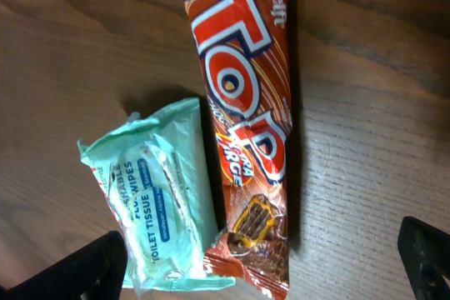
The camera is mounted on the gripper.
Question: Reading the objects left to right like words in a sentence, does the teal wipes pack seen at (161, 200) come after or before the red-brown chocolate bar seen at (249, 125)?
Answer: Before

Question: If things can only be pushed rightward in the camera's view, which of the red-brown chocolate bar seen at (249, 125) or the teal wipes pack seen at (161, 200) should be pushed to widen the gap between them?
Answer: The red-brown chocolate bar

